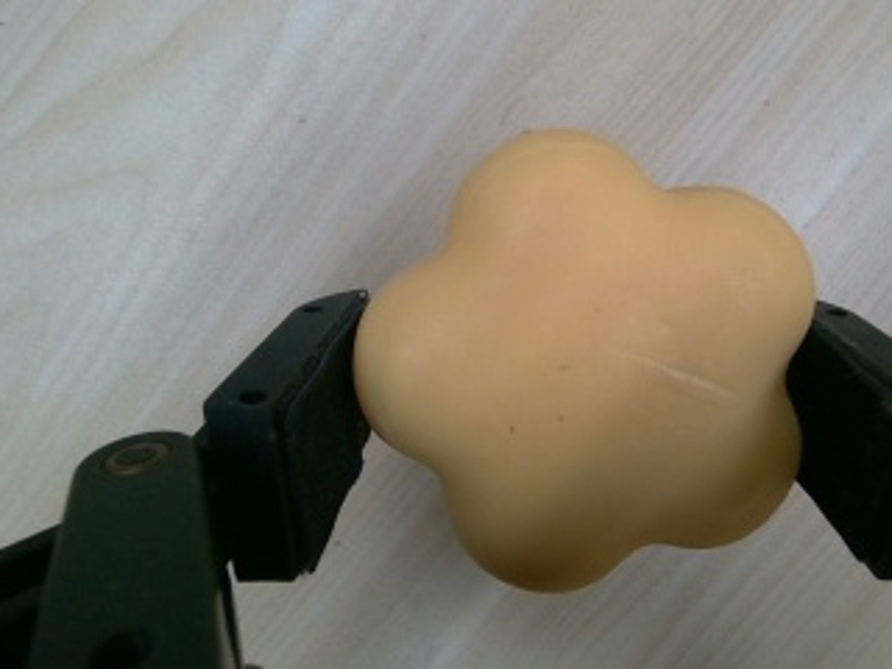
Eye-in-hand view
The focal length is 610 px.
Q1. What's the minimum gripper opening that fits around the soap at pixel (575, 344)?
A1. ~6.0cm

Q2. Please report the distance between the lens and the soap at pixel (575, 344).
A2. ~7.8cm

